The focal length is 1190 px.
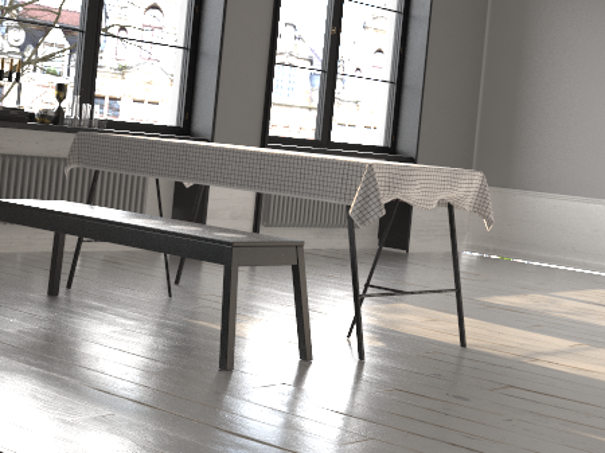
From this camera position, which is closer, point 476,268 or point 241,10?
point 241,10

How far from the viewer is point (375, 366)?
465 centimetres

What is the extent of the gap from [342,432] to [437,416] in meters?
0.45

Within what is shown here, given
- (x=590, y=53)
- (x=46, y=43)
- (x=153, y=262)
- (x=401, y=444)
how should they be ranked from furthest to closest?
(x=46, y=43)
(x=590, y=53)
(x=153, y=262)
(x=401, y=444)

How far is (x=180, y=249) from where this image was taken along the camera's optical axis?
4546 mm

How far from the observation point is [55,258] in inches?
224

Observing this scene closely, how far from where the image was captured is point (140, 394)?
3.84 m

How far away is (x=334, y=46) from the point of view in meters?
9.23

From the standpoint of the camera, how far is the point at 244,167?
202 inches

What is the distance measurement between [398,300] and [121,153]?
6.18ft

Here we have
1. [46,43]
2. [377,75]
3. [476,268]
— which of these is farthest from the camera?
[377,75]

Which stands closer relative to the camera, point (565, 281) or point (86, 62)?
point (86, 62)

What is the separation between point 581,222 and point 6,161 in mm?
4817

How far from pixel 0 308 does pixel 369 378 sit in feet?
5.83

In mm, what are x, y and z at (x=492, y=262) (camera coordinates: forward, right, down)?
(9622, 1547, 294)

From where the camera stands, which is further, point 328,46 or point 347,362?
point 328,46

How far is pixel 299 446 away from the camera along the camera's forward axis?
3.35 meters

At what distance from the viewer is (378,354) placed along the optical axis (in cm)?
493

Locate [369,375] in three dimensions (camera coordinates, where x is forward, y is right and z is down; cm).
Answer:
(445, 25, 55)

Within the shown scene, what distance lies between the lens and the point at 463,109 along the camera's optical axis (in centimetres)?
1026

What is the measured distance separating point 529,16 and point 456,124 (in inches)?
44.2

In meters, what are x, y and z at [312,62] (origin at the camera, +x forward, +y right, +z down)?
(54.26, 0.47, -7.52)

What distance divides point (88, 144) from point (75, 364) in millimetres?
1878
